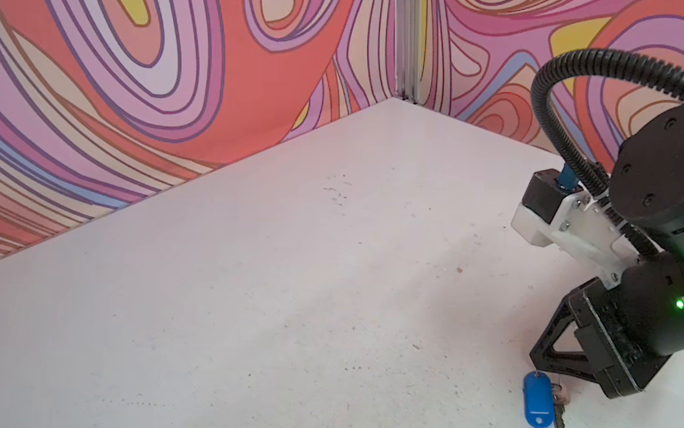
- the point at (303, 39) depth estimate (millimeters): 744
- the point at (159, 212) depth from viewpoint (millimeters): 596
- estimated depth of the point at (97, 181) (millimeters): 622
- front-most of the point at (424, 134), the point at (306, 362): point at (306, 362)
